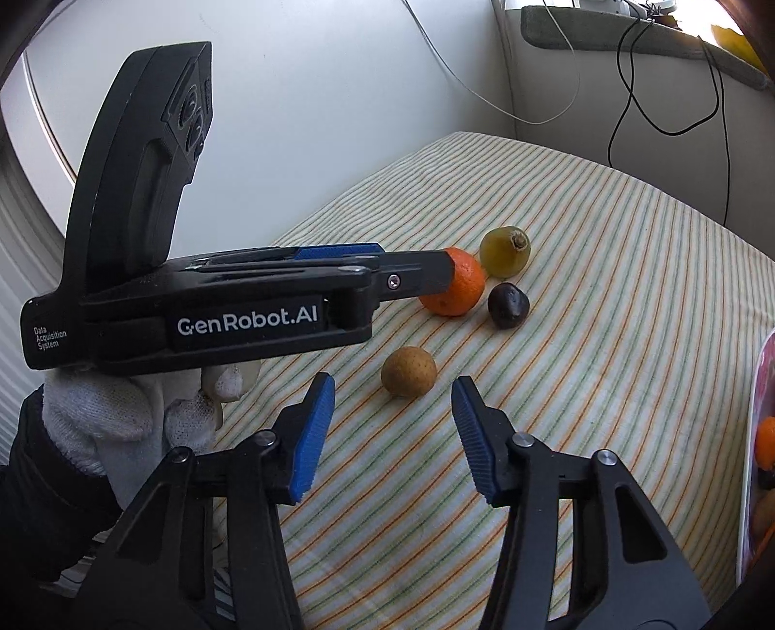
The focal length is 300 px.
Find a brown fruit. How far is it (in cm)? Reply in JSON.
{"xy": [410, 372], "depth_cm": 13.5}
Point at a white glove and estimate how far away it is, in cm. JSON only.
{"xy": [157, 403], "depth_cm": 7.5}
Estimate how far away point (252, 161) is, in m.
0.246
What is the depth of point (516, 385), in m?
0.132
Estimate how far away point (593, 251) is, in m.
0.169
